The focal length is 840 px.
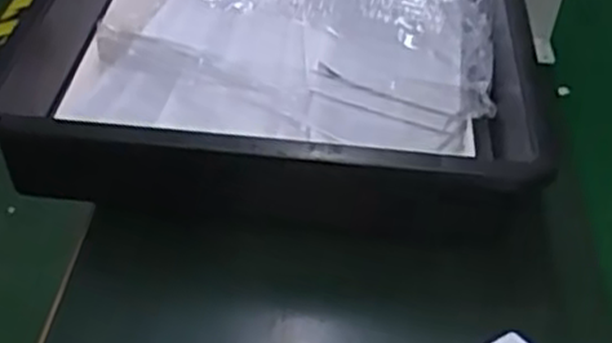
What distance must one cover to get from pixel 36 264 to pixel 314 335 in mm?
1280

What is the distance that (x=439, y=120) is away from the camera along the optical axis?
0.60m

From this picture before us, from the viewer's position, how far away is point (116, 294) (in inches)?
20.18

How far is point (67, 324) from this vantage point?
1.589 feet

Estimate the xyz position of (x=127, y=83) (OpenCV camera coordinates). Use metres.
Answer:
(-0.139, -0.069, 0.646)

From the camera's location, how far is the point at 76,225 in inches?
65.08

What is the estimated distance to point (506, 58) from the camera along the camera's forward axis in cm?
66.7

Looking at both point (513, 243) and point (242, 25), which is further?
point (242, 25)

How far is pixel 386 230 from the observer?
20.82 inches

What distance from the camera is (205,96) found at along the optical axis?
61.1 cm

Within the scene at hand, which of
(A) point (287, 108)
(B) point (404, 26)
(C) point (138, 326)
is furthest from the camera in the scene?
(B) point (404, 26)

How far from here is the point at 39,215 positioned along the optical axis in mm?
1661

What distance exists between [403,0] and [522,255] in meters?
0.23

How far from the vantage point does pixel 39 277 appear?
5.442 ft

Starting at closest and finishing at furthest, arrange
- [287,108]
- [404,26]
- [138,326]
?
[138,326], [287,108], [404,26]

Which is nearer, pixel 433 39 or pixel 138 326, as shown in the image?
pixel 138 326

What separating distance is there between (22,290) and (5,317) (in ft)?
0.20

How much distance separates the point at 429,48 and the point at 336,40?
0.243 ft

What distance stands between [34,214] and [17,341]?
0.25 metres

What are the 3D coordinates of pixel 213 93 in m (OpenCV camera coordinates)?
(-0.068, -0.057, 0.608)

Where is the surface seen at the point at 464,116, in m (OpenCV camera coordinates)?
(0.114, -0.040, 0.608)

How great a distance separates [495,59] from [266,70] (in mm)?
198

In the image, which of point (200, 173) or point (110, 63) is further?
point (110, 63)
